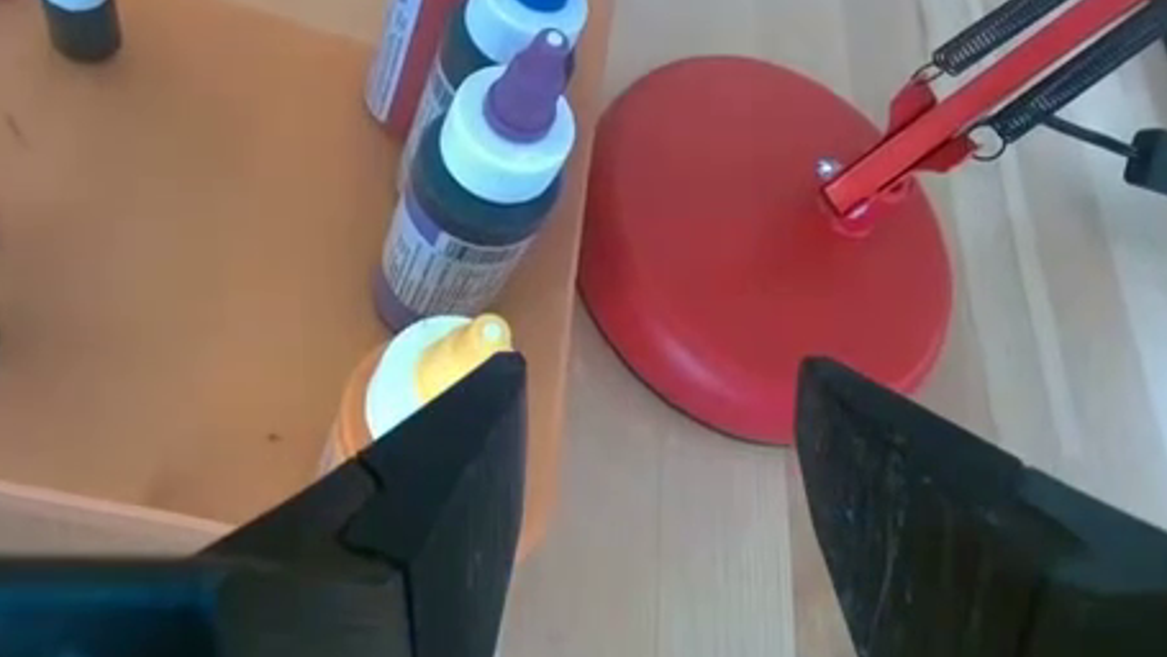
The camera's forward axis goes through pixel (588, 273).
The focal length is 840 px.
where is the purple-capped bottle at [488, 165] relative to the camera? answer as x, y, z in inches, using x right, y down, z forward. -> (-0.8, -0.8, 6.8)
Output the position of the red desk lamp relative to the camera: x, y, z in inches, axes x right, y down, z forward. -> (2.4, 0.0, 11.0)
